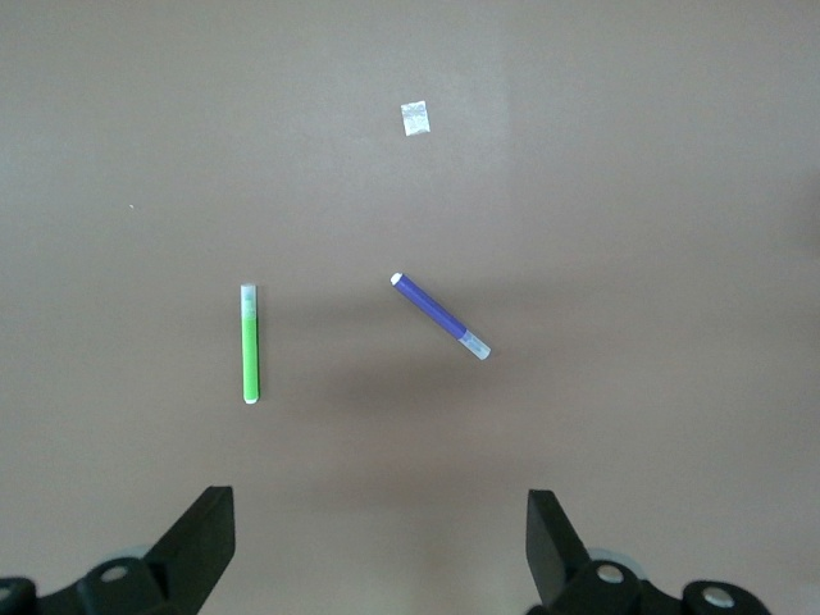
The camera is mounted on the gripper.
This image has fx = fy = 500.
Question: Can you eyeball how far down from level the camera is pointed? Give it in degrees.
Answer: 77

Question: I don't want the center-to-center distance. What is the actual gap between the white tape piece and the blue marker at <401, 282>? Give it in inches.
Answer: 5.4

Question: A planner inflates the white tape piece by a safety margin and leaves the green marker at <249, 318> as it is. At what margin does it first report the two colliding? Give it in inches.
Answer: 8.7

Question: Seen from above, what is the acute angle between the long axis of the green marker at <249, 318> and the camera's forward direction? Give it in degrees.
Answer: 3

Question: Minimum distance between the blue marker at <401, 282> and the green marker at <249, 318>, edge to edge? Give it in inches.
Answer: 5.7

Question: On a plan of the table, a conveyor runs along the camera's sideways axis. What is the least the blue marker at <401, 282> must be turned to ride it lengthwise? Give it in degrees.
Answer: 41

